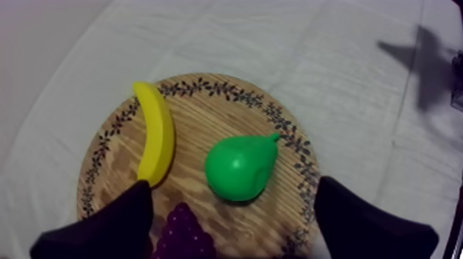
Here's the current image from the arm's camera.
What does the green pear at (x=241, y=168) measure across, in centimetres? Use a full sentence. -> The true width of the green pear at (x=241, y=168) is 7.5cm.
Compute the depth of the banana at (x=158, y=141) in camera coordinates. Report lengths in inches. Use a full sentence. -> In camera coordinates, the banana at (x=158, y=141) has a depth of 12.3in.
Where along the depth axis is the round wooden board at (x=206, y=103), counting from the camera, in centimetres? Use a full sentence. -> The round wooden board at (x=206, y=103) sits 35.9cm from the camera.
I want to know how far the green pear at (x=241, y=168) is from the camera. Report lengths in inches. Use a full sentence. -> The depth of the green pear at (x=241, y=168) is 10.3in.
